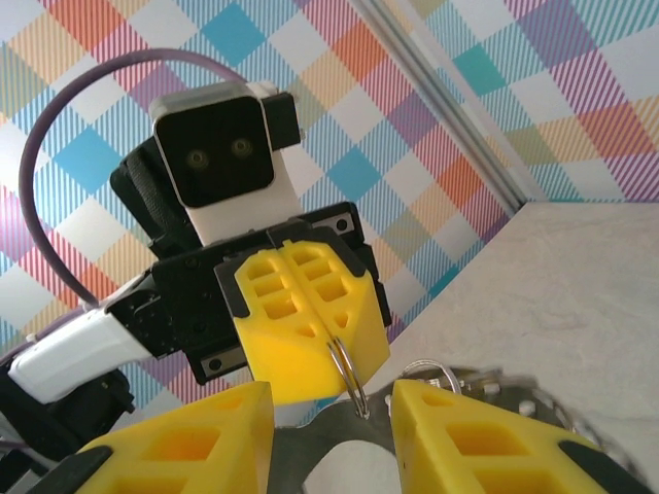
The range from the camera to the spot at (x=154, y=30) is 0.716 m.
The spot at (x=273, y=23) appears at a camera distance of 0.763 m.
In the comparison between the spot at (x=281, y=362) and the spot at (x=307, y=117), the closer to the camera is the spot at (x=281, y=362).
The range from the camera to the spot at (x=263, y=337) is 0.125 m.
